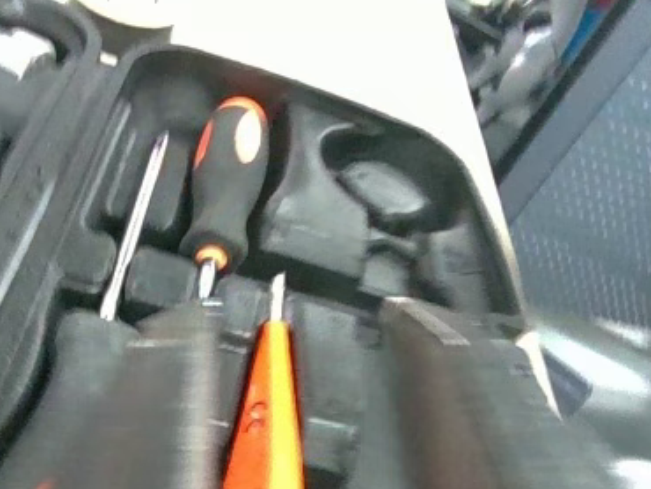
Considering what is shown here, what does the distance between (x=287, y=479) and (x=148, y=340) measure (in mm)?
59

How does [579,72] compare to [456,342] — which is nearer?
[456,342]

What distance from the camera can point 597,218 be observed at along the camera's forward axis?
4.264 ft

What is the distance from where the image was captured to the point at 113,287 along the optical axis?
0.173 meters

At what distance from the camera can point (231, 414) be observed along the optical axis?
16.5cm

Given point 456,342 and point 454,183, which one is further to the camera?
point 454,183

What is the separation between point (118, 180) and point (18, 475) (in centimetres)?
10.8

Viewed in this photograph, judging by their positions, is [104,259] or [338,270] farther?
[338,270]

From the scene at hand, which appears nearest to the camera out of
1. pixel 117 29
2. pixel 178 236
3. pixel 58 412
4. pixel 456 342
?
pixel 456 342

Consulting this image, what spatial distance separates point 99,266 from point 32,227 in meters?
0.019

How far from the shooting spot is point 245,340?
17.8 centimetres

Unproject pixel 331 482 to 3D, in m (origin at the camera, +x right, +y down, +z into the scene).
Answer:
(0.001, 0.057, 0.164)

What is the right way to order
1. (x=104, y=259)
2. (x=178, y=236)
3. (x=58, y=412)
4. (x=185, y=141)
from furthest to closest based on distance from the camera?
(x=185, y=141), (x=178, y=236), (x=104, y=259), (x=58, y=412)

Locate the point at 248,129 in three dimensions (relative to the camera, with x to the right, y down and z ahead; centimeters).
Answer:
(-2.7, -4.0, 24.6)

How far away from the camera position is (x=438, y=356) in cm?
8.2

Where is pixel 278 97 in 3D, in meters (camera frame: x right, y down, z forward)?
(-0.019, -0.057, 0.274)

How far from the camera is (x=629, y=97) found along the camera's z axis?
1123mm

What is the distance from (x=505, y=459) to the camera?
7.0 centimetres

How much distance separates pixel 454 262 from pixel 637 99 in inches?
39.82

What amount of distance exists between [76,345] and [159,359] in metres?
0.068

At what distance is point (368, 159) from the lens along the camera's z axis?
280 mm

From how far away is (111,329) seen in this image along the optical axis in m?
0.154

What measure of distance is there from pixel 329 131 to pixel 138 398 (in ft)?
0.676
